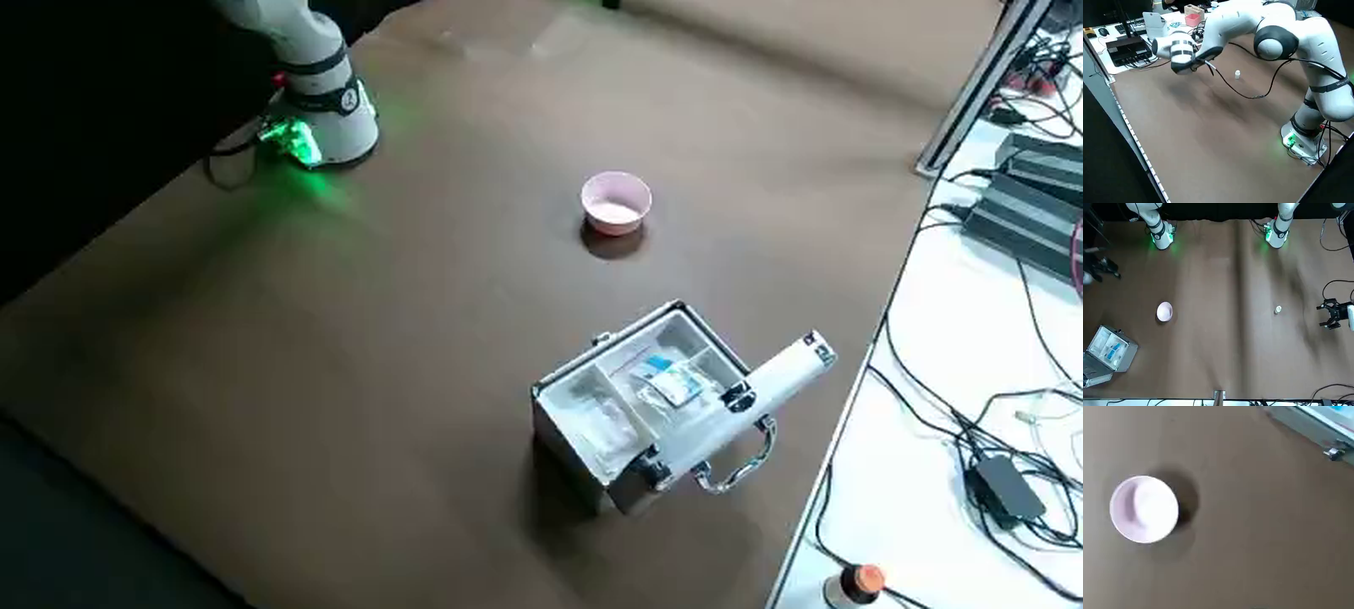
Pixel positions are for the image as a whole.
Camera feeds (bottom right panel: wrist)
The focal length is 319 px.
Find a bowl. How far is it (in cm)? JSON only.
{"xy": [1143, 509], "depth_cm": 60.4}
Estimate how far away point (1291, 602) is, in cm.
61.1
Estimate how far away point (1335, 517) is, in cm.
58.2
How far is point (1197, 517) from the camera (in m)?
0.600
